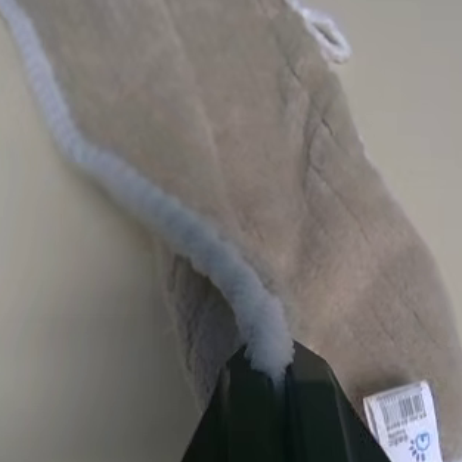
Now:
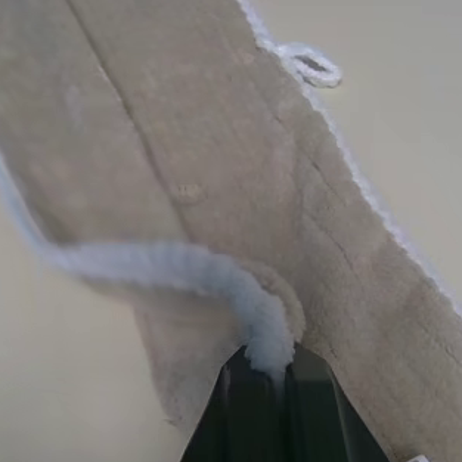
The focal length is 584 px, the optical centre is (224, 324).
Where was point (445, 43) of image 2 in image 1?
[438, 45]
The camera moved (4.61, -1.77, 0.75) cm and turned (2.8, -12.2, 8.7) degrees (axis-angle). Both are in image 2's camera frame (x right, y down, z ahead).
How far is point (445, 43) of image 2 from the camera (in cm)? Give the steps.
Match in image 1: (438, 45)
Lens distortion: small
Corrected for the turn = (438, 45) rotated by (-2.8, 12.2, -8.7) degrees = (537, 13)
Parallax in x = 537 - 445 = 92 px
Pixels from centre = 537 - 224 = 313 px
Depth = (focal length * move right - pixels from centre * move ahead) / parallax = (584 * 4.61 - 313 * 0.75) / 92 = (2692.24 - 234.75) / 92 = 2457.49 / 92 = 26.7 cm
